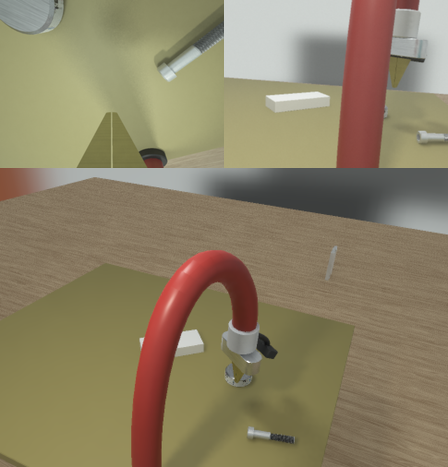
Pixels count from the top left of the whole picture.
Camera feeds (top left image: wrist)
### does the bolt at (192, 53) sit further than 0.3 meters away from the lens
no

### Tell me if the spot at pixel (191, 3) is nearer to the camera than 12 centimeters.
no

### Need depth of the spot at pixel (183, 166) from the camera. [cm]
174.6

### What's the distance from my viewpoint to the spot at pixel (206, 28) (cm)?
16.7

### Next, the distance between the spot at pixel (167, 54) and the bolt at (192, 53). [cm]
3.5

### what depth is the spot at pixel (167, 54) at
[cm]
18.9

